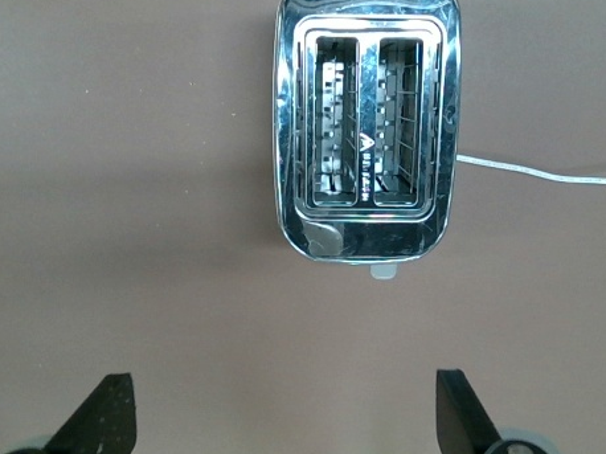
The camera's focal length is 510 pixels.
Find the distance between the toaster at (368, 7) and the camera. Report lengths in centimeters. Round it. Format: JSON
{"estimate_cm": 39}
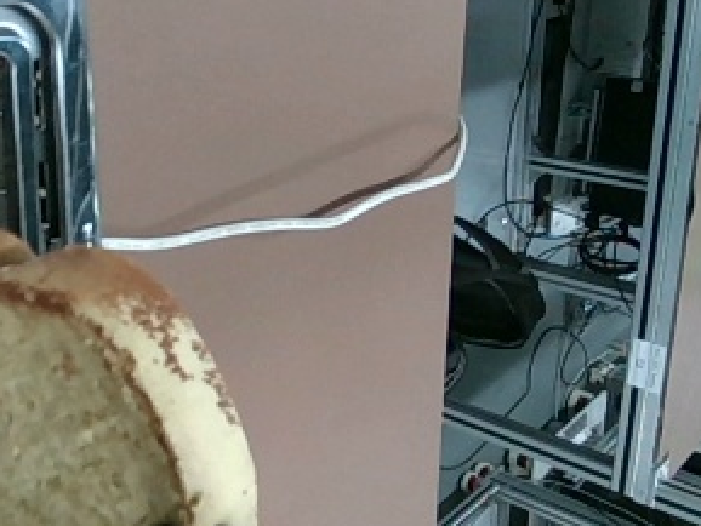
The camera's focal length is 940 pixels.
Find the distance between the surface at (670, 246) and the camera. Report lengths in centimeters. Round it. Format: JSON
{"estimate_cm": 142}
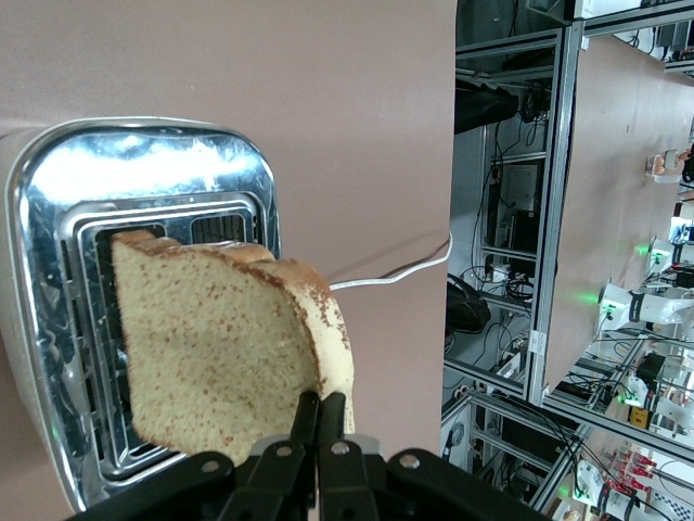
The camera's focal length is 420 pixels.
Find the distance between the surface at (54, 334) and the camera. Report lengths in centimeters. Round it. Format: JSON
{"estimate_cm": 21}
